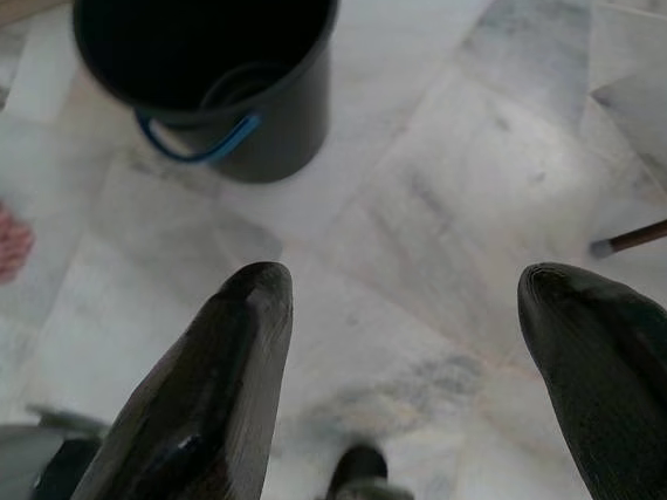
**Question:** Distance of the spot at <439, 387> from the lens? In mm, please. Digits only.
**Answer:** 683

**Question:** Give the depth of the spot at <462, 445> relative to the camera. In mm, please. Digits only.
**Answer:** 671

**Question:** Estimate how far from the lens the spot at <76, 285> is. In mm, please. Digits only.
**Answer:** 737

